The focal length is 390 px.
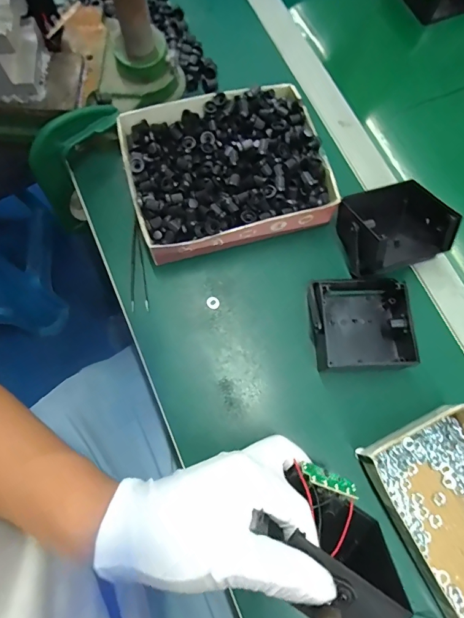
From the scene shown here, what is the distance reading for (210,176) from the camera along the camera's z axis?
0.414 m

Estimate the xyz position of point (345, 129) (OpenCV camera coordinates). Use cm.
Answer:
(13.6, -21.6, 46.2)

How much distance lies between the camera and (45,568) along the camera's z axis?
11.44 inches

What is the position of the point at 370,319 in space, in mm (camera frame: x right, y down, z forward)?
(145, 11, 404)

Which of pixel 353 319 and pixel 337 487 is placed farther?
pixel 353 319

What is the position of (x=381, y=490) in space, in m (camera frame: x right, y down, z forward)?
(0.131, 0.160, 0.339)

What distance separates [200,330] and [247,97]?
0.256 meters

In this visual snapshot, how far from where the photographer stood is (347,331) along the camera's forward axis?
1.309ft

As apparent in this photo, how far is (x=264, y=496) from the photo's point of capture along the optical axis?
25.3 cm

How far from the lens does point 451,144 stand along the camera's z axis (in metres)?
0.875

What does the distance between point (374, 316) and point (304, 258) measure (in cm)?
9.6

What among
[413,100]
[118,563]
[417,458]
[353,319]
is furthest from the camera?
[413,100]

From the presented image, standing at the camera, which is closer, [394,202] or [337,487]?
[337,487]

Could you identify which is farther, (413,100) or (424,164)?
(424,164)

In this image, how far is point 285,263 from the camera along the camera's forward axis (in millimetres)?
413

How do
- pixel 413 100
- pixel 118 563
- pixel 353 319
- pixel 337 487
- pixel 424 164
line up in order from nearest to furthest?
pixel 118 563
pixel 337 487
pixel 353 319
pixel 413 100
pixel 424 164

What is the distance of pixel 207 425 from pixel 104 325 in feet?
2.825

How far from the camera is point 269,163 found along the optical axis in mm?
387

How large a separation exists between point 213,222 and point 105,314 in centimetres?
85.3

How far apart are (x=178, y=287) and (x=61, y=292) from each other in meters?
0.785

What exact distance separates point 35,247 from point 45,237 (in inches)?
1.54

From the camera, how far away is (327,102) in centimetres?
46.5

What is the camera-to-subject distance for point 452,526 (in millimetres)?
343
